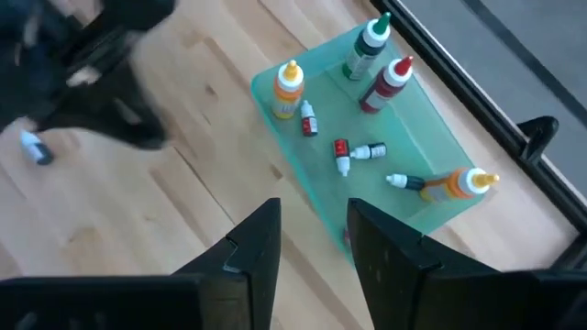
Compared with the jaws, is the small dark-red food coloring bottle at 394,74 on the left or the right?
right
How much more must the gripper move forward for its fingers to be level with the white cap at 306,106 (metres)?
~0.301 metres
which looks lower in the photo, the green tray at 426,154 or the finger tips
the finger tips
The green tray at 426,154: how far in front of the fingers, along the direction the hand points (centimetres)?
~29.9 centimetres
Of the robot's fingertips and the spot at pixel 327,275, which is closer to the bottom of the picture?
the spot at pixel 327,275
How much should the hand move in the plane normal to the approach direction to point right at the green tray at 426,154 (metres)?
0.179 metres to the right, then 0.078 metres down
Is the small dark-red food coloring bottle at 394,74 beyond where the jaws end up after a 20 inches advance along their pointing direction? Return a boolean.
false
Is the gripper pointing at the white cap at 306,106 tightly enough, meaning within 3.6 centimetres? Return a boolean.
true
